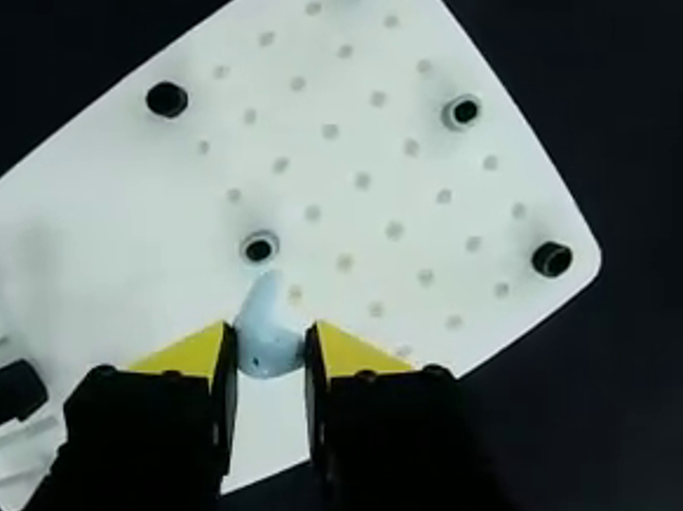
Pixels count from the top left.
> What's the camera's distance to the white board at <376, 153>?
Approximately 6.4 inches.
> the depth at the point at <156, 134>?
Looks like 6.4 inches.
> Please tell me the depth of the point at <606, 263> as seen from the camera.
6.9 inches.
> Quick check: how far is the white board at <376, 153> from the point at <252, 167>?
About 1.7 inches, straight-line.
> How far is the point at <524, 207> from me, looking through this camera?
Looks like 6.5 inches.
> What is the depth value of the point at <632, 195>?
About 6.7 inches.
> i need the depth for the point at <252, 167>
6.5 inches, roughly.
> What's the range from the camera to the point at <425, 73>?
The point at <425, 73> sits about 6.2 inches away.
